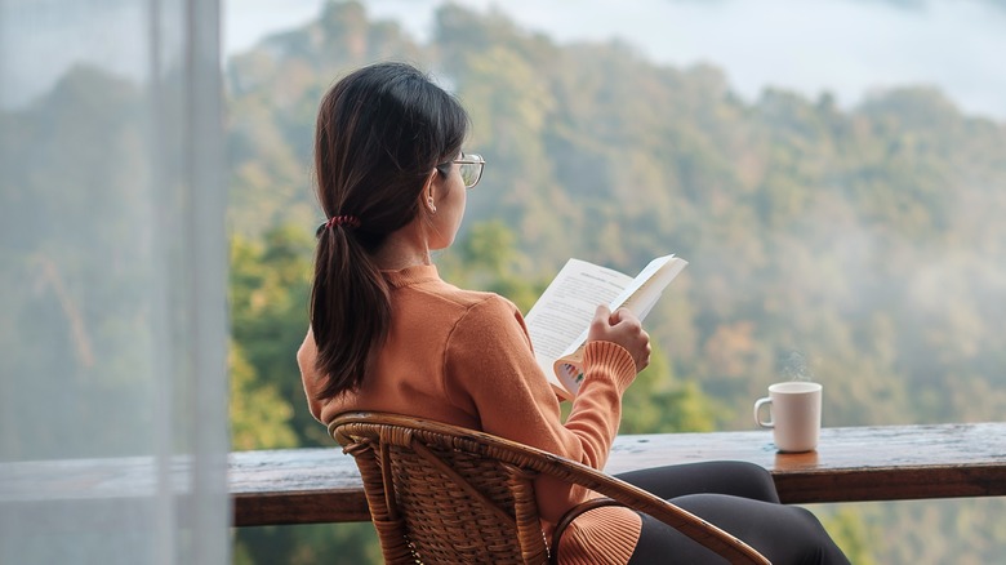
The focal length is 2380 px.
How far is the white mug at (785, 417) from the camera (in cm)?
325.5
